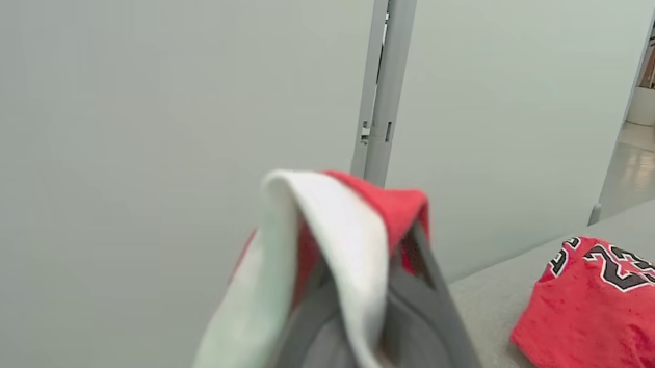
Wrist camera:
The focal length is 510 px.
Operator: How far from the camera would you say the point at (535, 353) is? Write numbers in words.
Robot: four hundred sixty-two millimetres
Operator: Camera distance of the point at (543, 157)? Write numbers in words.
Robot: one thousand one hundred sixty-three millimetres
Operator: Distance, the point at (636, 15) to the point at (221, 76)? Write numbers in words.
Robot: one thousand one hundred forty-six millimetres
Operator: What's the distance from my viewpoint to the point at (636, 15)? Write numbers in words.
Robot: one thousand two hundred twenty-eight millimetres
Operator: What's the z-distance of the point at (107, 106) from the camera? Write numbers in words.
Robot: five hundred twenty-seven millimetres
